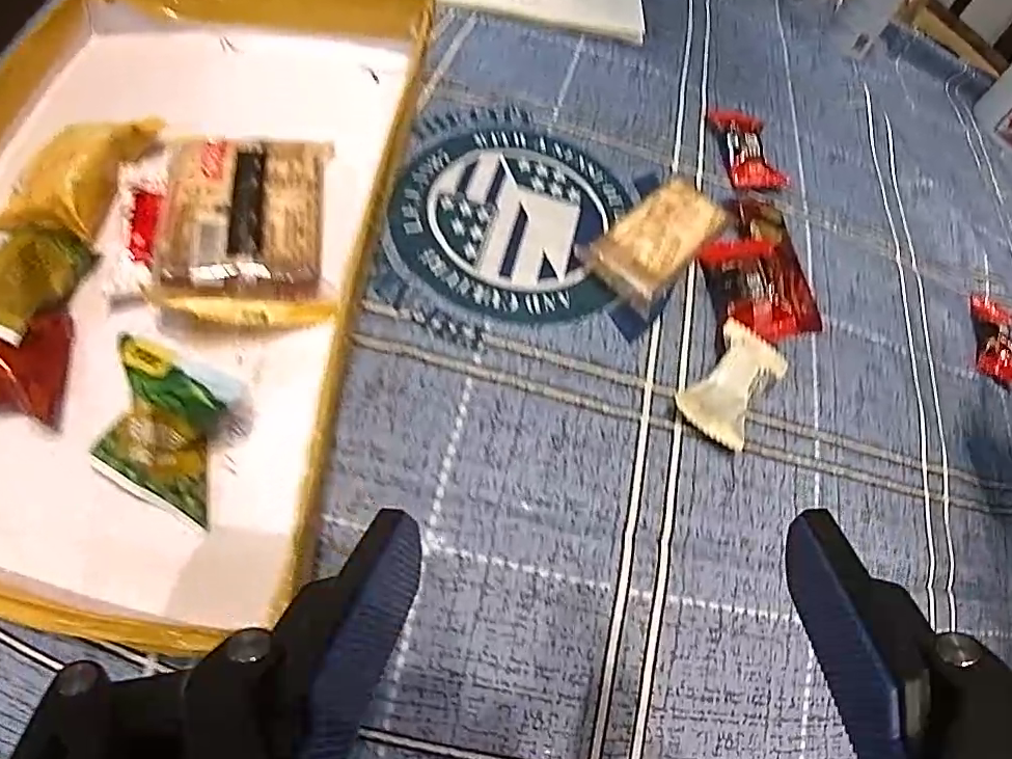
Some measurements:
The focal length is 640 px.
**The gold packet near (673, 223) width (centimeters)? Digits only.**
3.6

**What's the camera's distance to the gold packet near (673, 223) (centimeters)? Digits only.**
29.9

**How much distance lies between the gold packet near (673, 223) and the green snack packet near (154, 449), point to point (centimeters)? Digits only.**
23.9

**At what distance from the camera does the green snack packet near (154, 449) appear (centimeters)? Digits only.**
16.2

